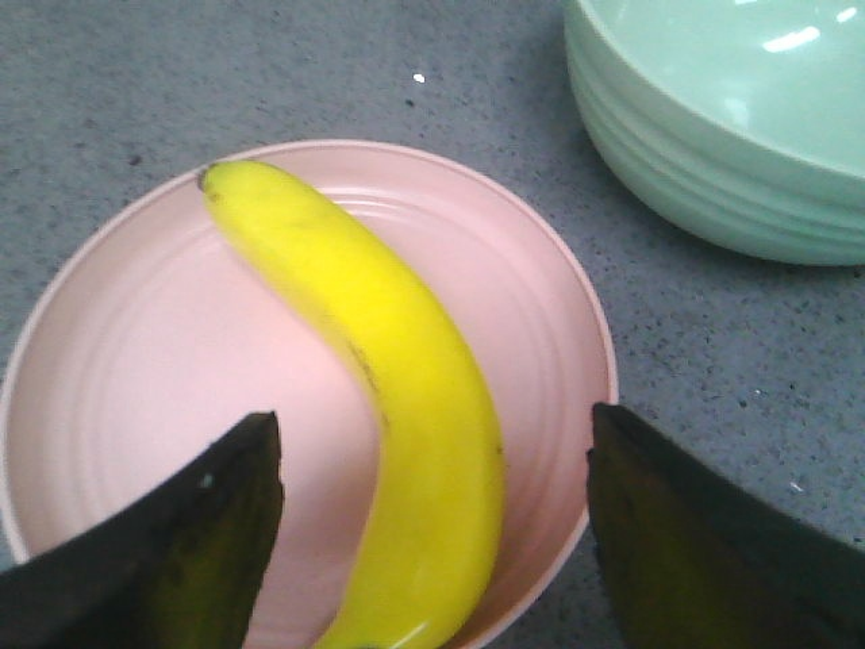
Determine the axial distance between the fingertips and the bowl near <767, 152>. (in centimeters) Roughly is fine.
9 cm.
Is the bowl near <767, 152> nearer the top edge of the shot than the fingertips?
Yes.
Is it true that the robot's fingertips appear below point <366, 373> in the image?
Yes.
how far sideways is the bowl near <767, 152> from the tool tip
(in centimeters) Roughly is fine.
Right 9 cm.
